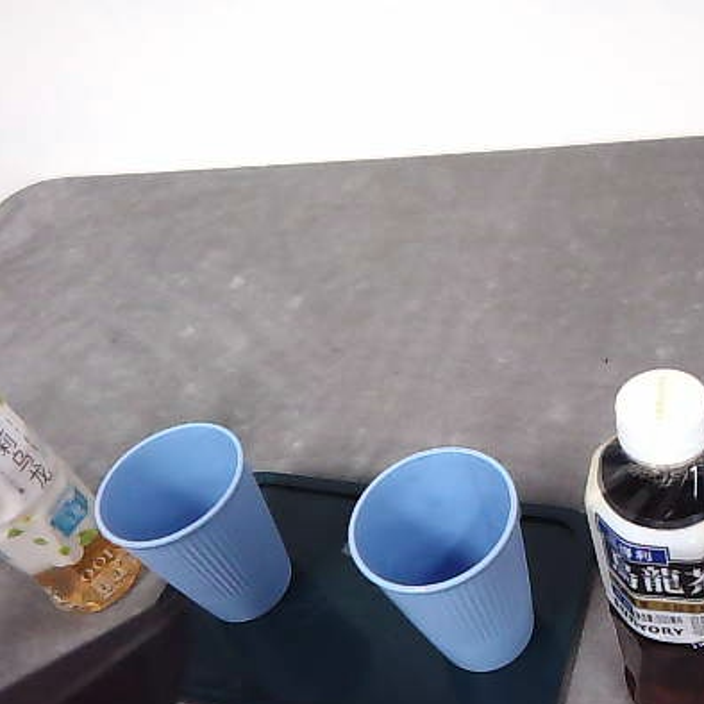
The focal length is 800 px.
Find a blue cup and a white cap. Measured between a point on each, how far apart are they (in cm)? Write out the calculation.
Blue cup: pixel (179, 501), depth ≈ 47.3 cm
White cap: pixel (663, 402), depth ≈ 26.4 cm
Difference across the image ≈ 23.9 cm
Depth difference = 47.3 − 26.4 = 20.9 cm
Total distance = √(difference across the image² + depth difference²) = √(23.9² + 20.9²) = 31.7 cm
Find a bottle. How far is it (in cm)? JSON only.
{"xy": [672, 513], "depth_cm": 27.3}
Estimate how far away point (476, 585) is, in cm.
35.9
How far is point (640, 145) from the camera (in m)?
0.737
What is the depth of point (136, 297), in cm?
75.4
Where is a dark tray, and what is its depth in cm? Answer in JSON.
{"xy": [331, 665], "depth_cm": 45.4}
